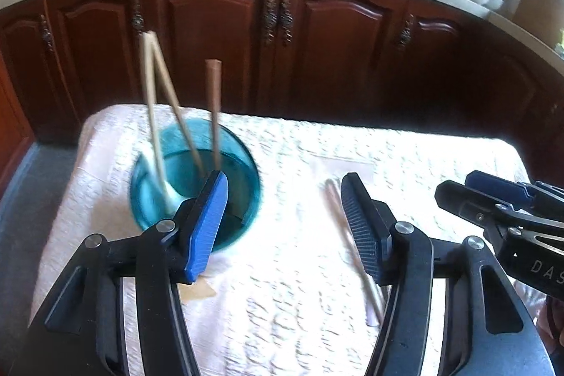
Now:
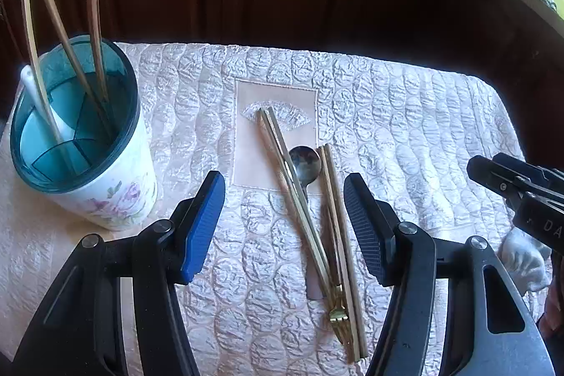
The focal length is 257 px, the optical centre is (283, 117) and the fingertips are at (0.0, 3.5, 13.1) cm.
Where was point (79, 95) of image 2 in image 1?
[188, 165]
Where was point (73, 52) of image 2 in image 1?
[187, 128]
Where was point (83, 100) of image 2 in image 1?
[194, 172]
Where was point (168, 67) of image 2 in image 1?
[251, 139]
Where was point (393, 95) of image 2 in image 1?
[432, 165]
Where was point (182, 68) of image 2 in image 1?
[263, 141]
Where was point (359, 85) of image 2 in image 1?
[406, 157]
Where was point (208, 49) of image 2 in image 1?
[285, 125]
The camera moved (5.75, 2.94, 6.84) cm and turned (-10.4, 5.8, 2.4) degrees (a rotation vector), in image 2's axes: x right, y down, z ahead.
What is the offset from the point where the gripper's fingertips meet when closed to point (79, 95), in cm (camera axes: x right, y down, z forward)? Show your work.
Match in image 1: (188, 165)
Lens distortion: too large to triangulate
Depth ≈ 17.0 cm
Right of the camera ≈ -17.6 cm
Down from the camera ≈ -1.9 cm
Offset = (right, down, depth) − fingertips = (-17.6, -1.9, 17.0) − (0.0, 3.5, 13.1) = (-17.6, -5.4, 3.9) cm
Is that point where the fingertips would close? no
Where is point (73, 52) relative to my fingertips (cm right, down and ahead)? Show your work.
Match in image 1: (187, 128)
Lens distortion: too large to triangulate
Depth ≈ 15.3 cm
Right of the camera ≈ -17.1 cm
Down from the camera ≈ -5.3 cm
Offset = (right, down, depth) − fingertips = (-17.1, -5.3, 15.3) − (0.0, 3.5, 13.1) = (-17.1, -8.8, 2.2) cm
Is that point where the fingertips would close? no
